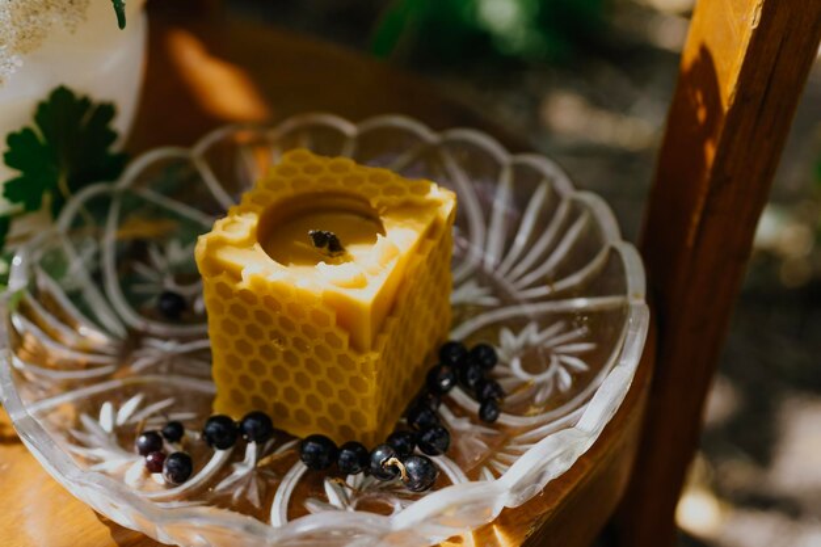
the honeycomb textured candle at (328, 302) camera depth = 468 millimeters
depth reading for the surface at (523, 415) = 517 millimeters
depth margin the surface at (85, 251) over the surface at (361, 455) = 83 millimeters
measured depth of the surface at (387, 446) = 489 millimeters
